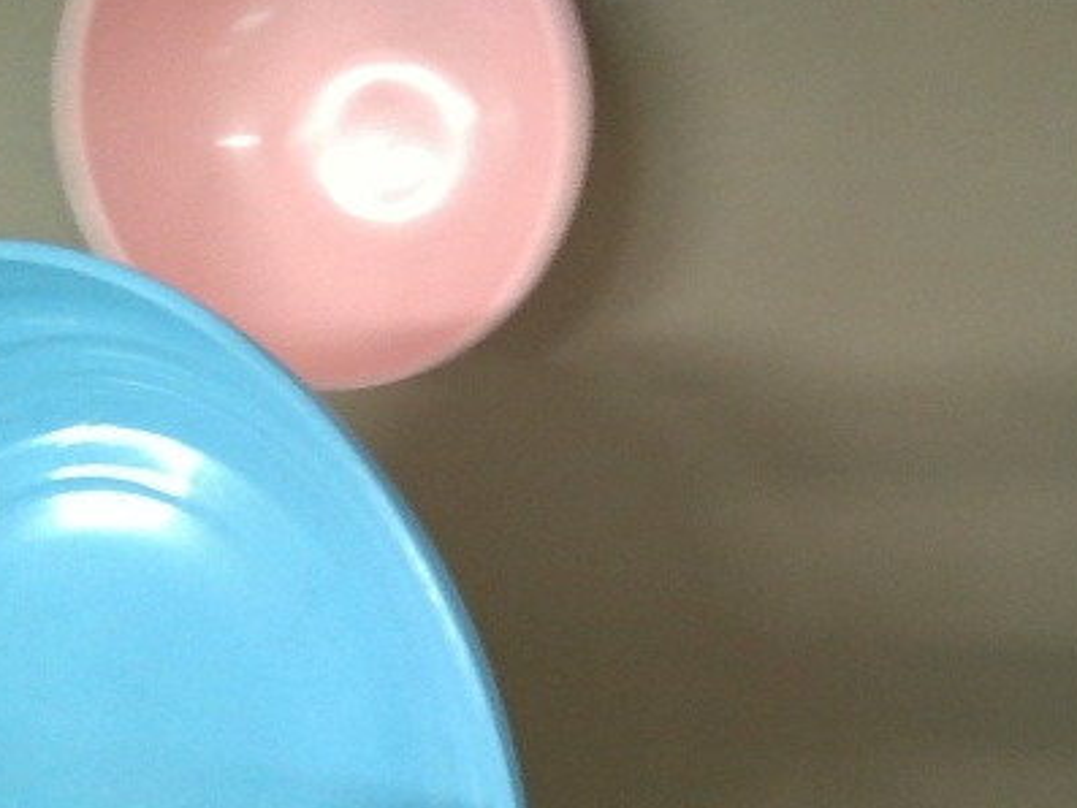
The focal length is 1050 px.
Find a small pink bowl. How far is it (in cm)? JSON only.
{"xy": [318, 77], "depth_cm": 29.5}
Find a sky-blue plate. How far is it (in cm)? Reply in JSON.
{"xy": [109, 692], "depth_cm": 19.4}
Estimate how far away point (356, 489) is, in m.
0.16
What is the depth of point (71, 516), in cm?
19.0
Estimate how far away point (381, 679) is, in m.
0.17
